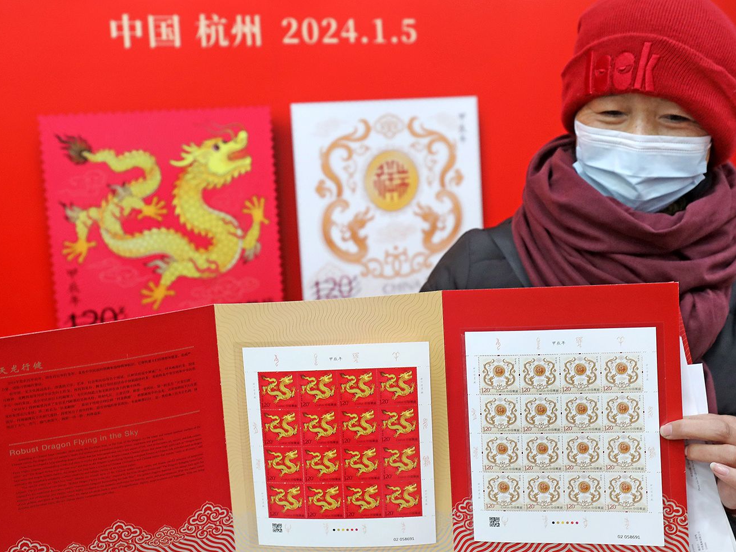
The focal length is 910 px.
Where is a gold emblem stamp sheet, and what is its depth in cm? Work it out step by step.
Position in the image: (565, 435)
Edge pixels: (546, 330), (584, 542)
Size in pixels = sqrt((584 - 546)^2 + (542 - 330)^2) = 215 px
Physical size ≈ 22.5 cm
Distance from the camera = focal length * physical size / size in pixels = 910 * 22.5 / 215 = 95.2 cm
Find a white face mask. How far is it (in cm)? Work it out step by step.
Position in the image: (640, 166)
Edge pixels: (578, 159), (705, 171)
Size in pixels = sqrt((705 - 578)^2 + (171 - 159)^2) = 128 px
Physical size ≈ 15.4 cm
Distance from the camera = focal length * physical size / size in pixels = 910 * 15.4 / 128 = 109.5 cm
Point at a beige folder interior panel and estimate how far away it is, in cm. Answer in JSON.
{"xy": [242, 461], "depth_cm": 98.6}
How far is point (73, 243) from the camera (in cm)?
157.3
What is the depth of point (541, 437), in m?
0.960
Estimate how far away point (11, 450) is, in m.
0.942
